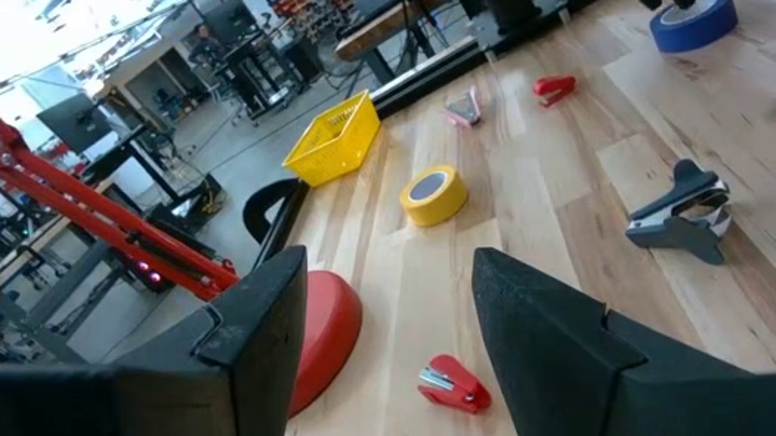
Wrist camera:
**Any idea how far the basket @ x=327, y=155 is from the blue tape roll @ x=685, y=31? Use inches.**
Looks like 16.8 in.

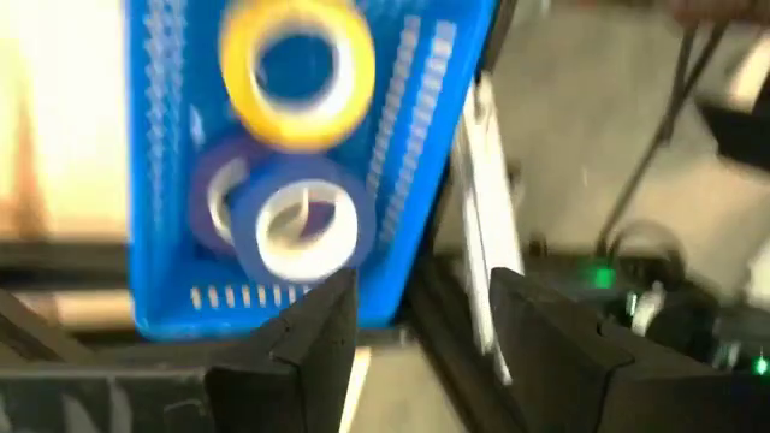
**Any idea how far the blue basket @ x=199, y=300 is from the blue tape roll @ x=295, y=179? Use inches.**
Looks like 2.8 in.

